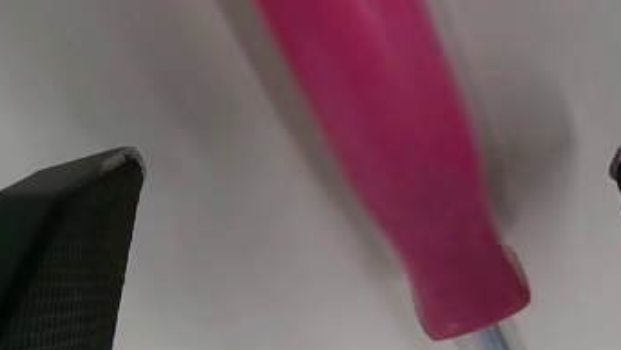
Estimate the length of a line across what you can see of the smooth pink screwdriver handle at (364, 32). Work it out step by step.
Physical size ≈ 1.8 cm
Endpoints: (290, 63), (424, 8)
Apparent size = √((424 − 290)² + (63 − 8)²) = 145 px
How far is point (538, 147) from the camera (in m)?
0.105
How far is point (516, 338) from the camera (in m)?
0.118
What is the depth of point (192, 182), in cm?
10.4
